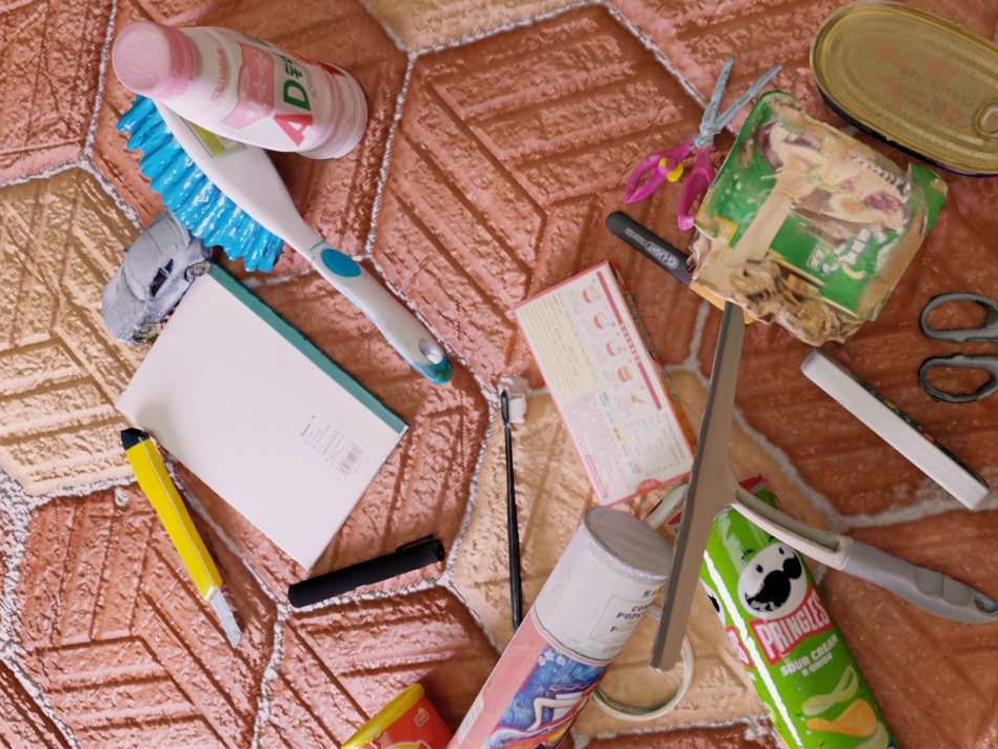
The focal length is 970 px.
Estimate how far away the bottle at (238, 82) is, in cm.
61.6
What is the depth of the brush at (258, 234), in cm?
68.1
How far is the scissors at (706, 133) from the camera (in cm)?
61.3
